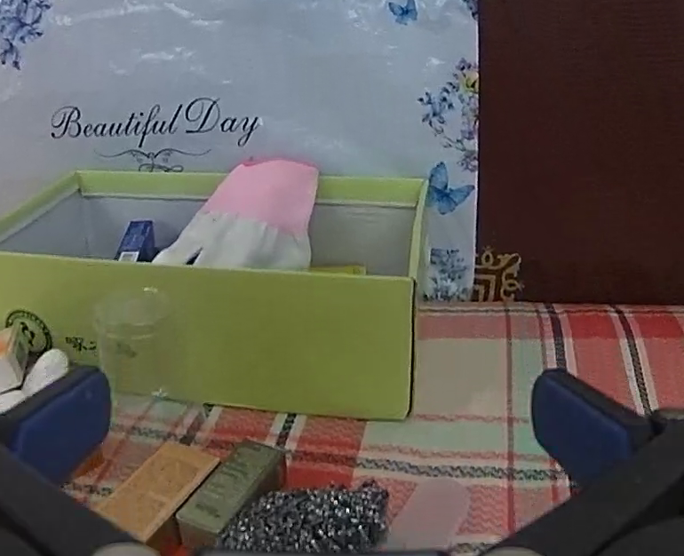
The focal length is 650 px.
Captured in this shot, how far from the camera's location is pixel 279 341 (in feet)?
1.128

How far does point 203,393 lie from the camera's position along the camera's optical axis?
37.1 cm

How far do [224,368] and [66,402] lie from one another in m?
0.249

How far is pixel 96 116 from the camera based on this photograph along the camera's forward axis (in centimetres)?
47.5

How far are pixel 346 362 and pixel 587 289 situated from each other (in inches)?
9.02

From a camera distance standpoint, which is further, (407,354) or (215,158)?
(215,158)

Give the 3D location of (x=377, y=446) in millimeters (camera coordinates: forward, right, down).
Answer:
(344, 19, 90)

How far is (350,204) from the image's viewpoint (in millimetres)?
469

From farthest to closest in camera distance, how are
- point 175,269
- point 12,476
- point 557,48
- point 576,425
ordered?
1. point 557,48
2. point 175,269
3. point 576,425
4. point 12,476

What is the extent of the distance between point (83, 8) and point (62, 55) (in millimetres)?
41

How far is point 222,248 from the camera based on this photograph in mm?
417

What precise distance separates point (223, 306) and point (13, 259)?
13.1 cm

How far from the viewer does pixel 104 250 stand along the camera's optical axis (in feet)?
1.698

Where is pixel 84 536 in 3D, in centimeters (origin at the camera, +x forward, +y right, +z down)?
(6.2, -2.6, 2.8)

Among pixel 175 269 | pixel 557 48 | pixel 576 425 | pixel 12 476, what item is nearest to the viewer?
pixel 12 476

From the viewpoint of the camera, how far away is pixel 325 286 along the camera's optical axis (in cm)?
32.4

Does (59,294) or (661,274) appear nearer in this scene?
(59,294)

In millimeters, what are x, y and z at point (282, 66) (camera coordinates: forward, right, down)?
(441, -41, -146)

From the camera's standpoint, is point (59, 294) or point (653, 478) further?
point (59, 294)

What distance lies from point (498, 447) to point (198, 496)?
0.158 meters

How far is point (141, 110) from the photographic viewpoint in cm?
46.8

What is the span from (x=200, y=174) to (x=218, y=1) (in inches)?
5.05

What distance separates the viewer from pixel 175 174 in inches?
18.99
